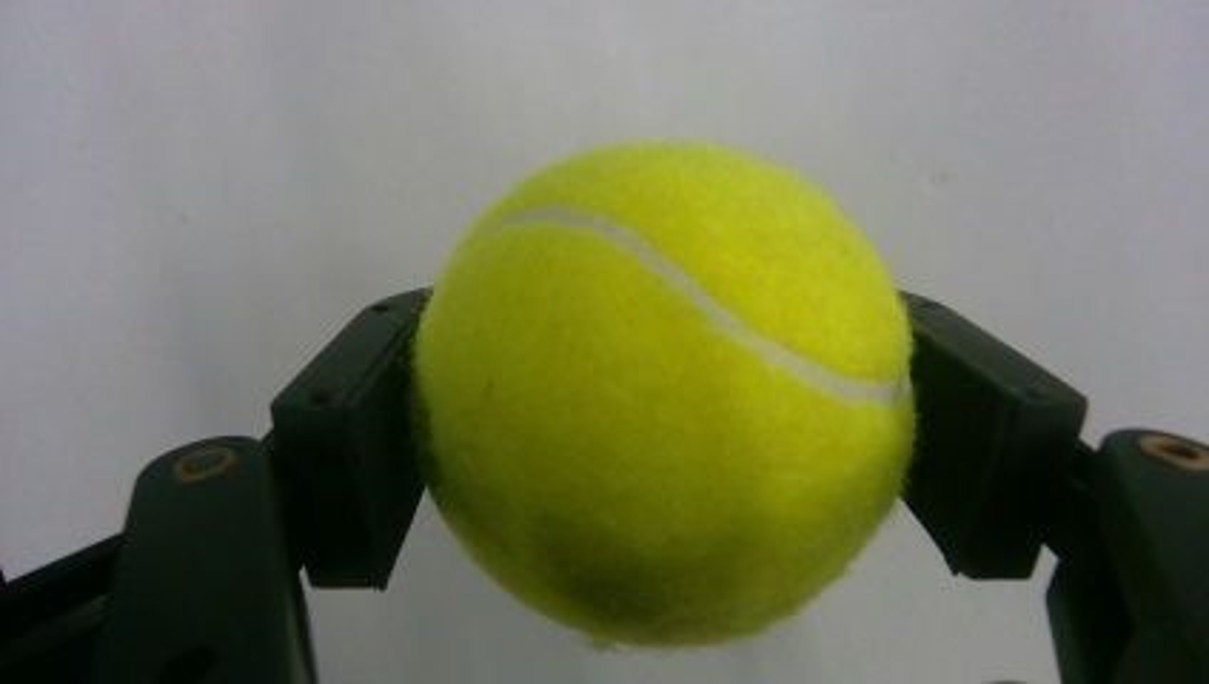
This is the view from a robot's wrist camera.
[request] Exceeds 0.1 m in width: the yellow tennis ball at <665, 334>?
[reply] No.
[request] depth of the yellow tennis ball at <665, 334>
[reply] 6.5 cm.
